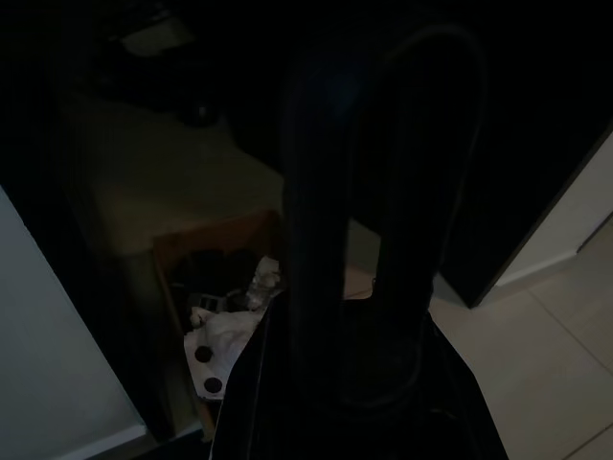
Guess how far the surface at 188,403 is from the lens. I need it in centimetres. A rough figure will do. Use a full sentence. Answer: From the lens, the surface at 188,403 is about 78 cm away.
Guess how far the surface at 583,335 is from the lens. I need it in centimetres. A rough figure will do. Use a full sentence. Answer: From the lens, the surface at 583,335 is about 101 cm away.
Guess how far the surface at 571,345 is from the lens. I need it in centimetres. A rough figure will do. Use a full sentence. Answer: From the lens, the surface at 571,345 is about 99 cm away.
Guess how far the surface at 92,349 is from the lens. I need it in centimetres. A rough figure will do. Use a full sentence. Answer: From the lens, the surface at 92,349 is about 46 cm away.
Guess how far the surface at 488,295 is from the lens. I need it in centimetres. A rough figure will do. Use a full sentence. Answer: From the lens, the surface at 488,295 is about 102 cm away.
Guess how far the surface at 583,217 is from the lens. I need it in centimetres. A rough figure will do. Use a full sentence. Answer: From the lens, the surface at 583,217 is about 94 cm away.
Guess how far the surface at 593,329 is from the lens. I need it in centimetres. A rough figure will do. Use a full sentence. Answer: The camera's distance to the surface at 593,329 comes out to 103 cm.
Give me the direct distance from the surface at 571,345 to the surface at 583,217. I need it in centimetres. A rough figure will do. Use a full sentence. Answer: Between the surface at 571,345 and the surface at 583,217, the distance is 33 cm.
